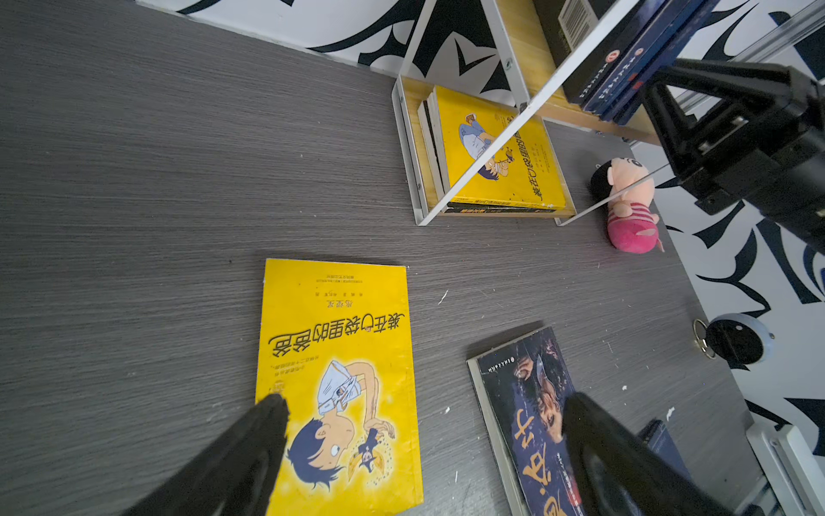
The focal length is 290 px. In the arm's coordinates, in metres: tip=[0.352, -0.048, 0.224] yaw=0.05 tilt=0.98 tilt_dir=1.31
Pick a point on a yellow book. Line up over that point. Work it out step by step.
Yellow book: at (340, 379)
Spot straight below the gripper: (327, 403)
Error right in the picture ≈ 0.009 m
Error up in the picture ≈ 0.019 m
Picture right, in the arm's axes = (cos(yaw), sin(yaw)) = (cos(0.05), sin(0.05)) = (0.999, 0.050)
Picture up, in the arm's axes = (-sin(yaw), cos(yaw)) = (-0.050, 0.999)
Move = error right · picture right + error up · picture up = 0.009 · (0.999, 0.050) + 0.019 · (-0.050, 0.999) = (0.008, 0.019) m
Target = tip + move = (0.352, -0.048) + (0.008, 0.019) = (0.360, -0.029) m
Length of the move = √(0.008² + 0.019²) = 0.021 m
Lined up already (within 0.02 m)? 0.021 ≥ 0.02, so no
